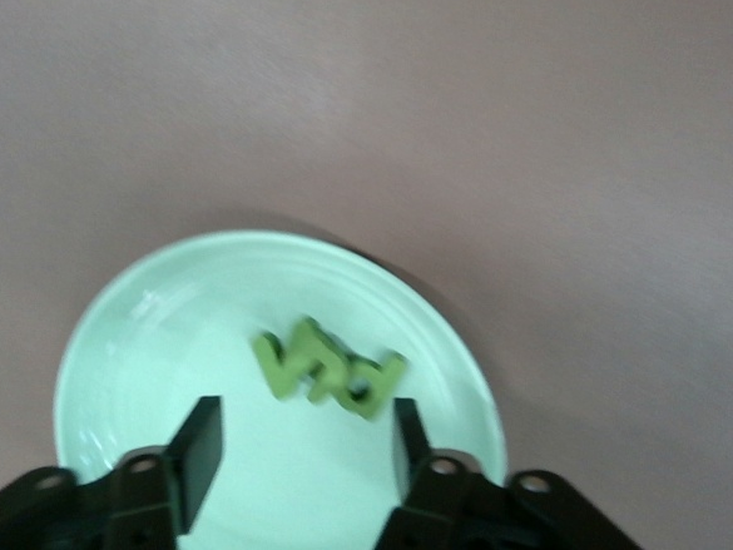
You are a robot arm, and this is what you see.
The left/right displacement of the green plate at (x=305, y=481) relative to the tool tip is 0.5 centimetres left.
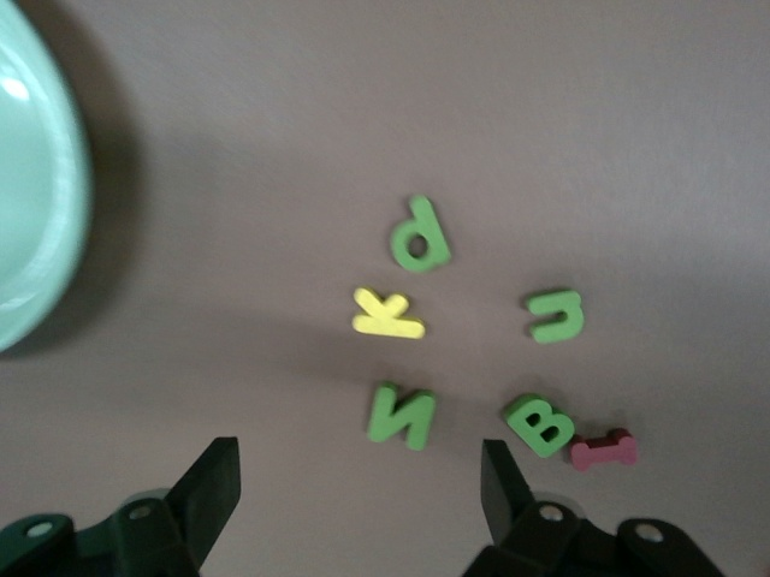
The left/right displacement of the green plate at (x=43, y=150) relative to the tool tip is 14.7 centimetres left.
